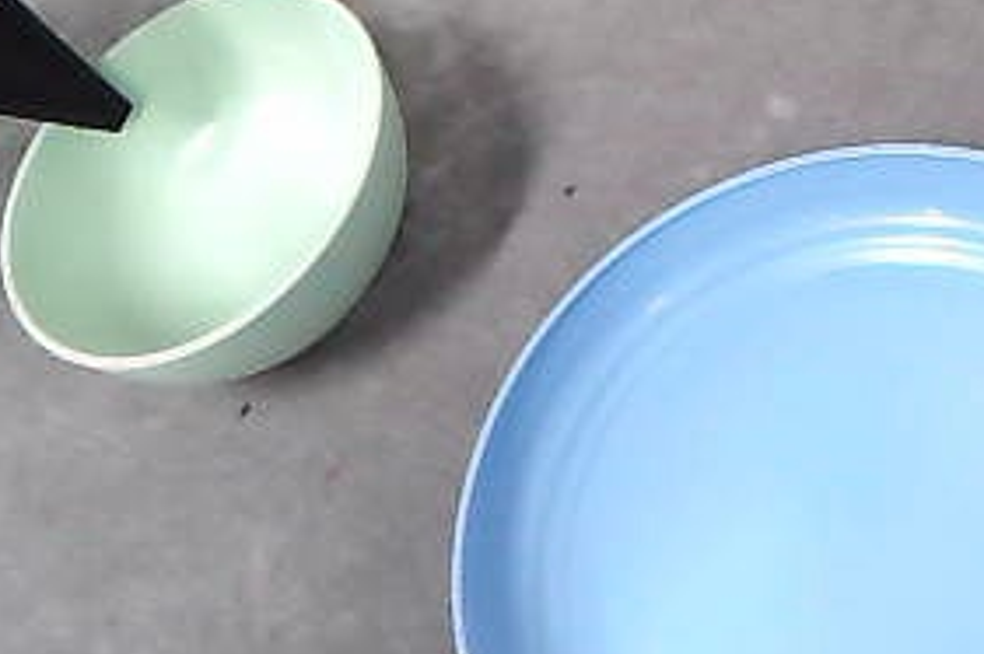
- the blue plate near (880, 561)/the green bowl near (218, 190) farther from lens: The green bowl.
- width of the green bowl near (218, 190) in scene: 13.3 centimetres.
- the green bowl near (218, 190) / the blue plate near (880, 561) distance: 25.8 centimetres.
